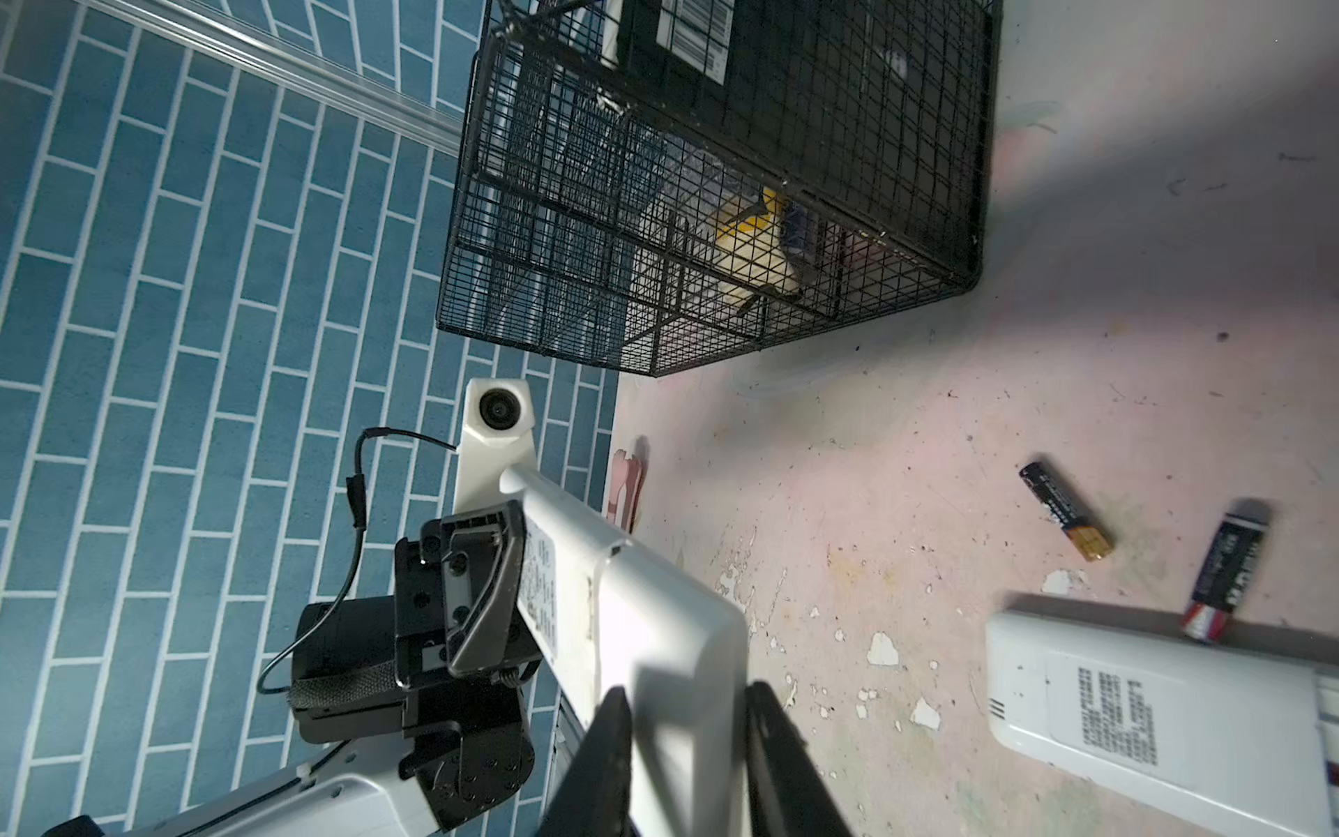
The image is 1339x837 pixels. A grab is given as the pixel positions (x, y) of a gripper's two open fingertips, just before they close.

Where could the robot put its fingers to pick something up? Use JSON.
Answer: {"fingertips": [[1034, 529], [1107, 490]]}

